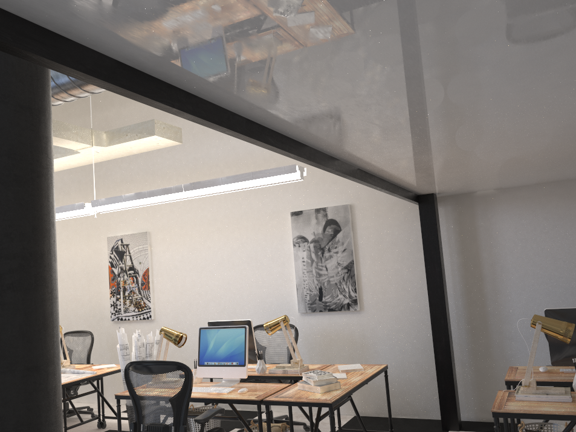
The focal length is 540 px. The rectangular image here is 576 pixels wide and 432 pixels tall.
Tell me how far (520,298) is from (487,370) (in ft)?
2.59

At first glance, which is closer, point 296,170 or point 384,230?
point 296,170

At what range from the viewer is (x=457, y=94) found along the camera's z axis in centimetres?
224

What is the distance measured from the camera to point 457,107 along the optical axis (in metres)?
2.44

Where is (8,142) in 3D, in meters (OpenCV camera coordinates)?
(-1.11, -0.29, 2.11)

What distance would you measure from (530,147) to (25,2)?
3.08m

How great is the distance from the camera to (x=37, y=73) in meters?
2.27

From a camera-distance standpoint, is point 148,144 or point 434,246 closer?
point 434,246

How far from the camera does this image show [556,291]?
510 centimetres

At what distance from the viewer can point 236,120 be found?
2.24 meters

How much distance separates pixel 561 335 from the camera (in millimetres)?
3202

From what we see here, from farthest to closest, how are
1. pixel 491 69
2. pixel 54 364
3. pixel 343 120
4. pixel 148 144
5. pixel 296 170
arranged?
1. pixel 148 144
2. pixel 296 170
3. pixel 343 120
4. pixel 54 364
5. pixel 491 69

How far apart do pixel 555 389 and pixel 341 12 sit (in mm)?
2806

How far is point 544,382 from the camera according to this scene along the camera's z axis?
147 inches

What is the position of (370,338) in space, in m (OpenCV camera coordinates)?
(0.91, 1.34, 5.86)

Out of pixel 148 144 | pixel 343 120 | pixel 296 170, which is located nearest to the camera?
pixel 343 120

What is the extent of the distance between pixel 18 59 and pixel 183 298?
5108 mm

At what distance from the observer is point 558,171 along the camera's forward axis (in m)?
4.55

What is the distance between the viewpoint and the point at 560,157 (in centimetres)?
390

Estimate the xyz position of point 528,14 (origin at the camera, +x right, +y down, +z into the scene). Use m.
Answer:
(0.69, -0.58, 1.56)

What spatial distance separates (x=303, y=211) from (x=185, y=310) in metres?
2.11

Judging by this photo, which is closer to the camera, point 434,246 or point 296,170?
point 296,170

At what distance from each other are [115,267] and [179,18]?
656 cm
